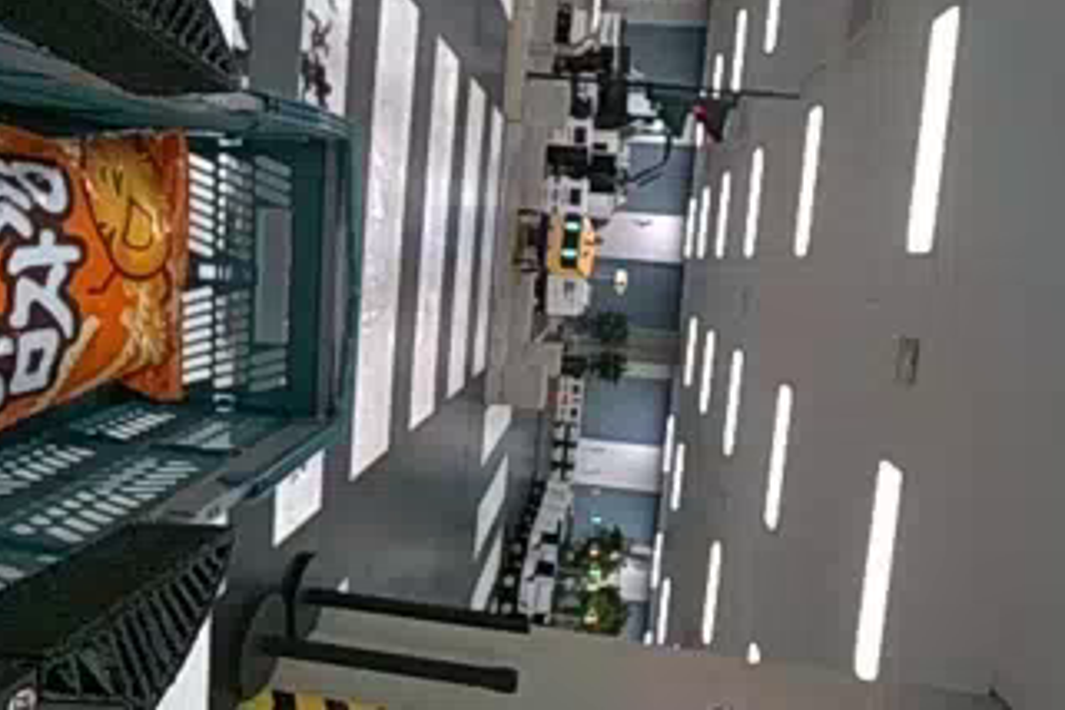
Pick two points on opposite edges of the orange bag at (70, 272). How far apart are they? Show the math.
Actual size ≈ 12.7 cm
Endpoints: (64, 398), (77, 139)
Apparent size = √((77 - 64)² + (398 - 139)²) = 259 px
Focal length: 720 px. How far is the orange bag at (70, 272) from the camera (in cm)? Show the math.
Distance = focal length × actual size / apparent size = 720 × 12.7 / 259 = 35.3 cm
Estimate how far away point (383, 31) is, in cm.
308.8
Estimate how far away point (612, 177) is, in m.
9.541
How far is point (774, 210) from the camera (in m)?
7.347
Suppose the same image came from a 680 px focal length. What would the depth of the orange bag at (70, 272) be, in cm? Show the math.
Distance = focal length × actual size / apparent size = 680 × 12.7 / 259 = 33.3 cm
